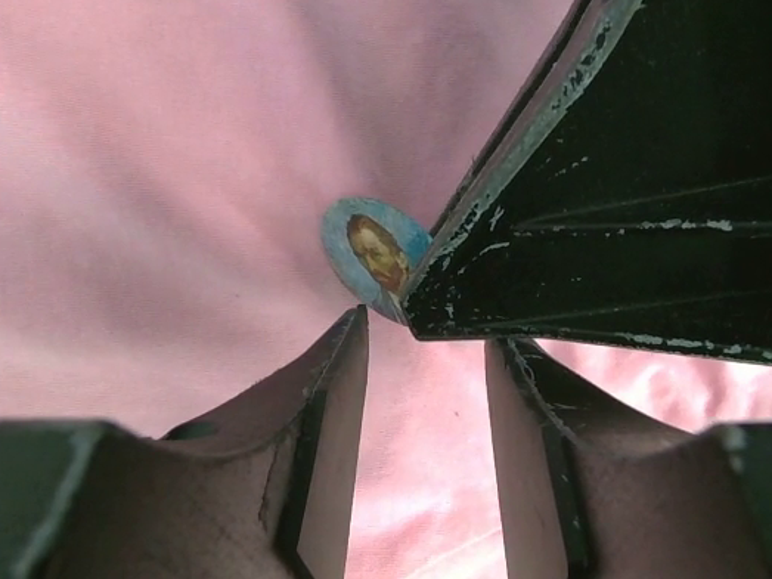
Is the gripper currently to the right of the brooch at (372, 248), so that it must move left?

Yes.

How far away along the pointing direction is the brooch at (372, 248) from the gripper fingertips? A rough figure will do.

2 centimetres forward.

